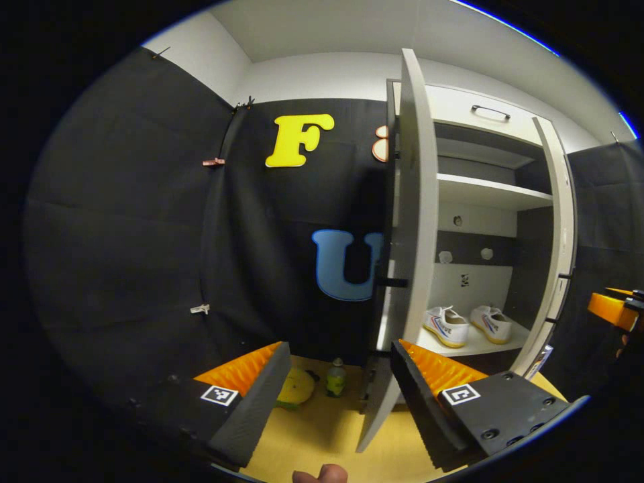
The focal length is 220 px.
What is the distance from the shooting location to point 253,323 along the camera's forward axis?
33.97 inches

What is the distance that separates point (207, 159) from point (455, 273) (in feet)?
3.637

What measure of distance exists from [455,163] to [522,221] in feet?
1.130

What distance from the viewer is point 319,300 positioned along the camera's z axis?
0.860 meters

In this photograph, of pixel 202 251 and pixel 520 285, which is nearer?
pixel 520 285

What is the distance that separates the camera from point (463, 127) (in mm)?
374

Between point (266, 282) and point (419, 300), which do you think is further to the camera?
point (266, 282)

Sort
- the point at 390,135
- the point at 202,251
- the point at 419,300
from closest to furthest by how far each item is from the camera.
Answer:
1. the point at 419,300
2. the point at 390,135
3. the point at 202,251

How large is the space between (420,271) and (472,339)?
18.82 inches

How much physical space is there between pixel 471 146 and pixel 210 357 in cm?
135.2

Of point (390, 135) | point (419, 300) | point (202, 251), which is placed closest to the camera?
point (419, 300)

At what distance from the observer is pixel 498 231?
58.1 cm

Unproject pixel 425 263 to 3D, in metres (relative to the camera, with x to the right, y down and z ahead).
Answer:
(0.087, 0.021, 0.164)

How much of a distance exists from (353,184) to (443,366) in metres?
0.830

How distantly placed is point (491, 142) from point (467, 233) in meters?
0.367

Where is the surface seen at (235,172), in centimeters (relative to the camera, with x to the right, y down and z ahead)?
(-38.9, -34.9, 85.8)

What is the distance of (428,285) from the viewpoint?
16.5cm

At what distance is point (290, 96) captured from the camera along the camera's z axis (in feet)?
2.885

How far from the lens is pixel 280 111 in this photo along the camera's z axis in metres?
0.876

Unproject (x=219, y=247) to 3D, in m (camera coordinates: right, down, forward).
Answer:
(-0.437, 0.029, 0.841)

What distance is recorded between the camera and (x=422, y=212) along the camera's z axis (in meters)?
0.163

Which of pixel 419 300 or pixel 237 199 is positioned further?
pixel 237 199

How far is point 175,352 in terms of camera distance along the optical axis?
0.556m
